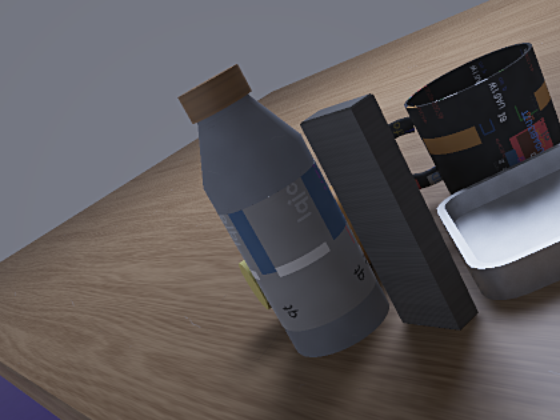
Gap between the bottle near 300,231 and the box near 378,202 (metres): 0.014
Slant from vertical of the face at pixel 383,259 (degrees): 0
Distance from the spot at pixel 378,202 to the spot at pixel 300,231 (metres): 0.041
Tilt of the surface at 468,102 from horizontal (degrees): 88
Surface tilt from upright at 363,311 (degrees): 0
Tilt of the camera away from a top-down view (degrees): 77
